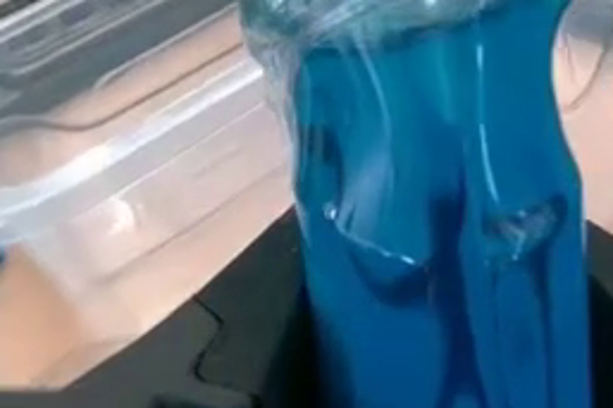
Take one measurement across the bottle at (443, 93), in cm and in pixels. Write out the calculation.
True size ≈ 3.1 cm
Edge pixels: (274, 102), (553, 88)
Apparent size = √((553 − 274)² + (102 − 88)²) = 279 px
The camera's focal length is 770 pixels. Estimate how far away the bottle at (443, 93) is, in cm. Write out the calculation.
Depth = focal length × true size / apparent size = 770 × 3.1 / 279 = 8.6 cm
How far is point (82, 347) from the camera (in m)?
0.365
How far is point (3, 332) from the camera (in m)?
0.395
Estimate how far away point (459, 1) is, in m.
0.080
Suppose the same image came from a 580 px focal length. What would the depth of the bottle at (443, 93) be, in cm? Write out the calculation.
Depth = focal length × true size / apparent size = 580 × 3.1 / 279 = 6.4 cm
